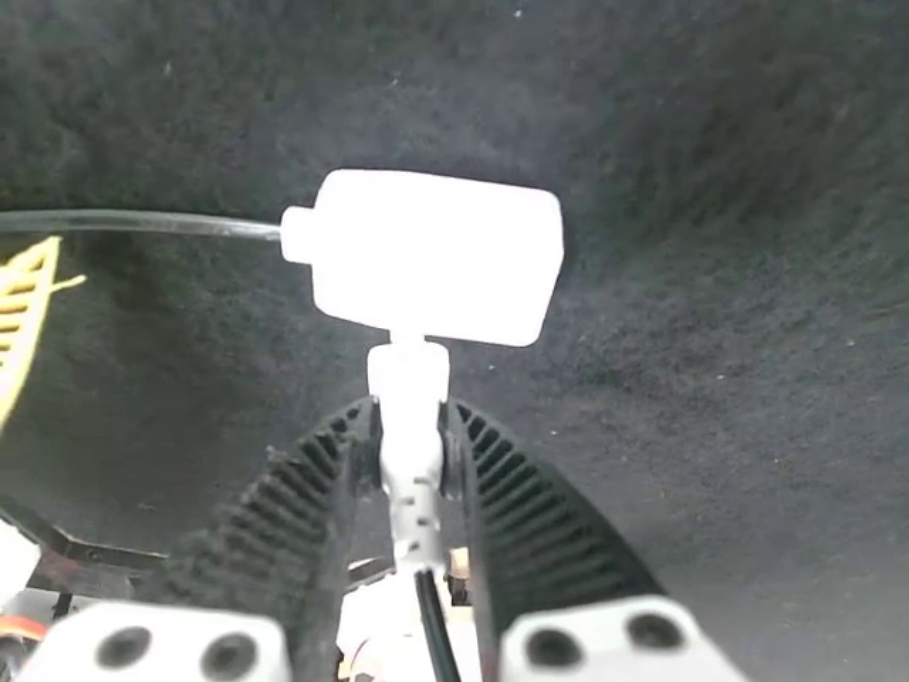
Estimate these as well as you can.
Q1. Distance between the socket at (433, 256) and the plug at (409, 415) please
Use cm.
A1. Around 3.2 cm

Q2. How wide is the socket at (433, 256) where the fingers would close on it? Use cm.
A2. Around 3.2 cm

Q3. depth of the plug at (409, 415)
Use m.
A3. Around 0.128 m

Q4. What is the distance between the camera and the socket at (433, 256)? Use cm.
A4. Around 12.7 cm

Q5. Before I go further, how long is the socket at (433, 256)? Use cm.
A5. Around 5.8 cm

